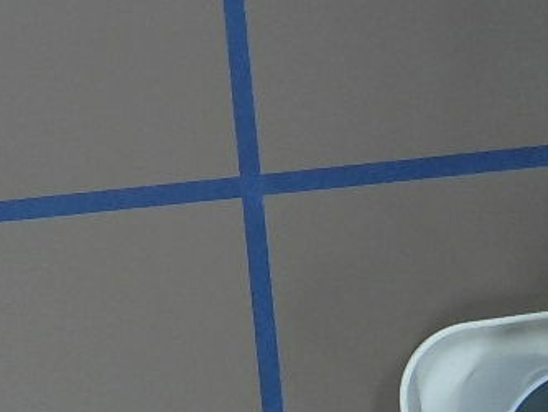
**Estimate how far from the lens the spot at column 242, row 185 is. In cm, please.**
35.9cm

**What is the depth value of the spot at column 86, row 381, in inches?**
13.8in

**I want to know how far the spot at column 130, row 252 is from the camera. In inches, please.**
13.9in

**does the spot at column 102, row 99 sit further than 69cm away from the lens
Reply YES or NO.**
NO

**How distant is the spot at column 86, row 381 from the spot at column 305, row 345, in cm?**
10.4cm

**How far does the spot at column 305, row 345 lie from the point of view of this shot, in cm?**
35.8cm

